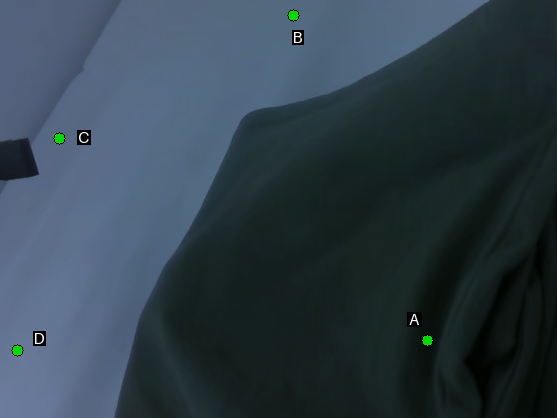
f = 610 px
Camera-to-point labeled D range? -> roughly 563mm
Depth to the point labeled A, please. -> roughly 254mm
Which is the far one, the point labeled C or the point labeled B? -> the point labeled C
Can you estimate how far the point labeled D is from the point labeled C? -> roughly 339mm
